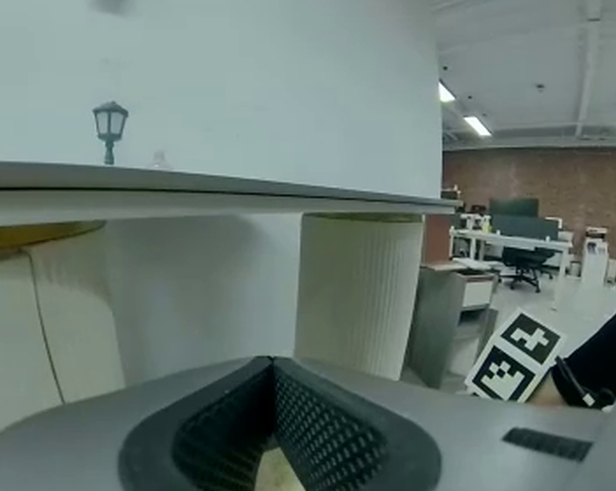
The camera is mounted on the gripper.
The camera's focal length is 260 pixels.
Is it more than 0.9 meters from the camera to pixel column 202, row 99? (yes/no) no
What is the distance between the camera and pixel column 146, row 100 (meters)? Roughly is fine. About 0.49 meters.
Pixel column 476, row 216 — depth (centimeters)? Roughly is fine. 315 centimeters.
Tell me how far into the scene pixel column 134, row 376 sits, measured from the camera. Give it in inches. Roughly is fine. 24 inches from the camera.
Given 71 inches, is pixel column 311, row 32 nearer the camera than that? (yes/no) yes
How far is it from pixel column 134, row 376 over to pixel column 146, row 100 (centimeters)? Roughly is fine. It comes to 72 centimeters.
